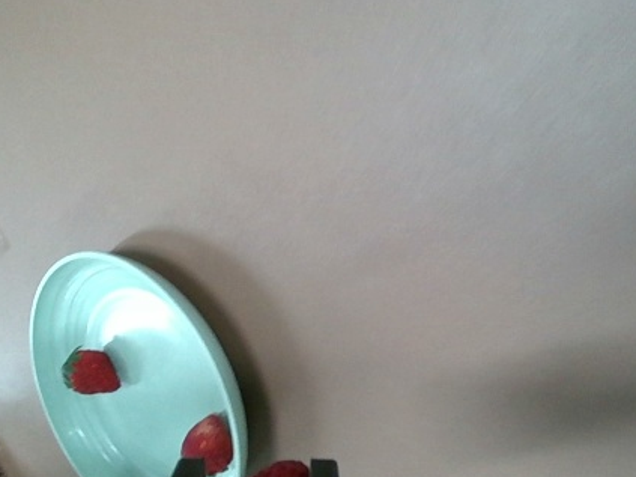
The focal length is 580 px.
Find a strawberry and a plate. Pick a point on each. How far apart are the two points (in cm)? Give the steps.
Strawberry: pixel (89, 370), depth ≈ 38.5 cm
Plate: pixel (99, 301), depth ≈ 39.1 cm
Gap in the image plane ≈ 4.6 cm
Depth gap = 39.1 − 38.5 = 0.6 cm
Distance = √(gap in the image plane² + depth gap²) = √(4.6² + 0.6²) = 4.6 cm
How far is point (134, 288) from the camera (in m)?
0.365
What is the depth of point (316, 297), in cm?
29.1
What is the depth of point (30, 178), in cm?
41.3
